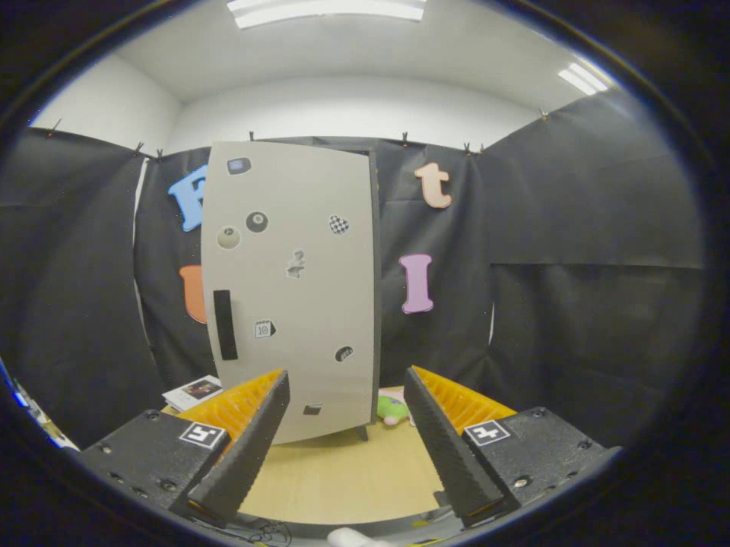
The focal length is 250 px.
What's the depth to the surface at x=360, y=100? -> about 43.0in
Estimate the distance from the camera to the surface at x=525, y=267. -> about 37.1in
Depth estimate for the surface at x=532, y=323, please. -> about 35.2in
